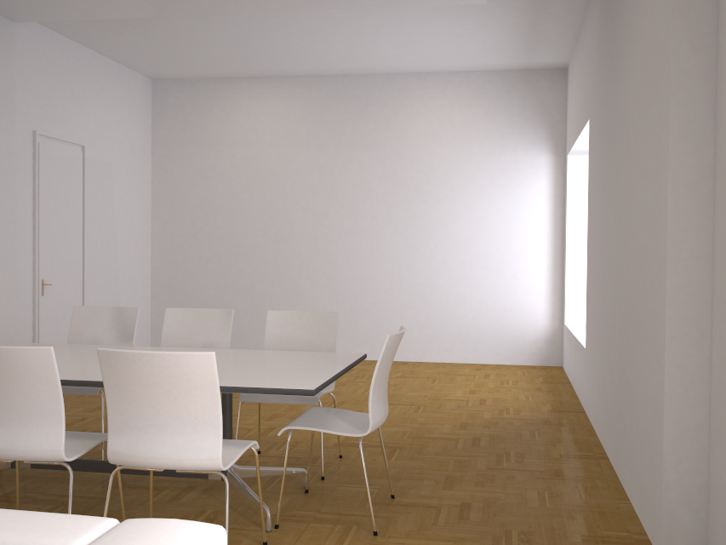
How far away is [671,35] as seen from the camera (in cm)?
312

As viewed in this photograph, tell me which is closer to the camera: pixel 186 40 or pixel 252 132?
pixel 186 40

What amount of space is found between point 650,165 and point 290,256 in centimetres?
633

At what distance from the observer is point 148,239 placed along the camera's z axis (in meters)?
9.72

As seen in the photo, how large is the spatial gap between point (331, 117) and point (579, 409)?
15.7 feet

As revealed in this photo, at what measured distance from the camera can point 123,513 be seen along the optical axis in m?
3.47

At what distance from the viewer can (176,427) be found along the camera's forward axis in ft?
9.61

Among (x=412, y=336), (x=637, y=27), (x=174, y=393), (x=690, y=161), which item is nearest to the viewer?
(x=174, y=393)

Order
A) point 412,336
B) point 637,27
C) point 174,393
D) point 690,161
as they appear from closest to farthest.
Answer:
point 174,393 < point 690,161 < point 637,27 < point 412,336

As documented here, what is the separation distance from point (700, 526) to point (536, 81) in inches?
260

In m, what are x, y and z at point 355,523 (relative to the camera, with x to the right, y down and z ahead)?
(-0.04, 1.21, 3.65)

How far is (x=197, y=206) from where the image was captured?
31.7ft

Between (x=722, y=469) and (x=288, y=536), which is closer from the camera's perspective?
(x=722, y=469)

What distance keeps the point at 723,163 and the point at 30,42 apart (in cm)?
656

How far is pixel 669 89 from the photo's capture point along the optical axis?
3140mm

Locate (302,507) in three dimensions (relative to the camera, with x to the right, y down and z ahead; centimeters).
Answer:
(-31, 120, 387)

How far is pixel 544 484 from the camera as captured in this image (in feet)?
14.0

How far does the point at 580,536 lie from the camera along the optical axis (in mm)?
3478

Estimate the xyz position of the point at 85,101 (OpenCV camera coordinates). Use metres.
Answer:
(-2.99, -1.84, 8.24)

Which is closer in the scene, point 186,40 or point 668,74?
point 668,74

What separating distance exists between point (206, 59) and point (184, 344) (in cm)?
472

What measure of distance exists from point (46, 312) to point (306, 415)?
4.72 meters

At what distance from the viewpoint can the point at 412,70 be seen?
8983mm
